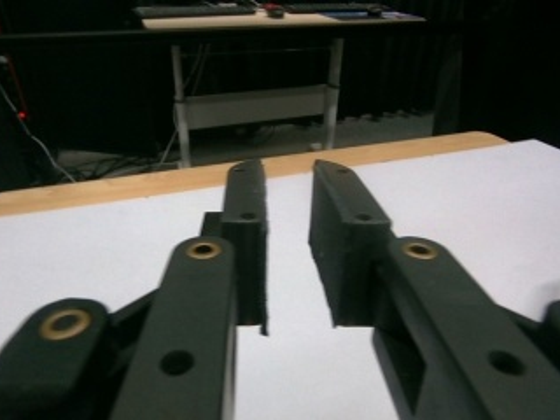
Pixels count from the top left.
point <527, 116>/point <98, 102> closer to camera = Point <527, 116>
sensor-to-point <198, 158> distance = 83.0 inches
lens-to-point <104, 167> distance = 79.7 inches
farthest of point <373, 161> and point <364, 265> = Point <373, 161>
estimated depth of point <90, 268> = 13.3 inches
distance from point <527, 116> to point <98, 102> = 73.0 inches
